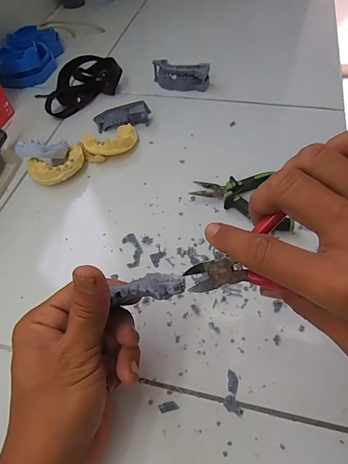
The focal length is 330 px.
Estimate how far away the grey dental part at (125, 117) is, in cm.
46.7
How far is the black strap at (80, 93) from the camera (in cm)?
53.2
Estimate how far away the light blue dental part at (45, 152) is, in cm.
40.6
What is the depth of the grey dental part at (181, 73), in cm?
51.8
